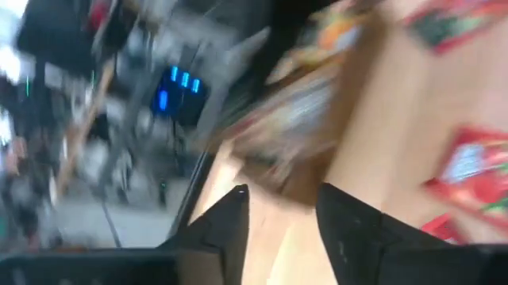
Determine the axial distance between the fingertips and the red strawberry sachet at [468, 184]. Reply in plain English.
Looks like 0.07 m.

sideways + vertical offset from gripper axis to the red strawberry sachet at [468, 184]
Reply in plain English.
It's 0.15 m to the right and 0.04 m down.

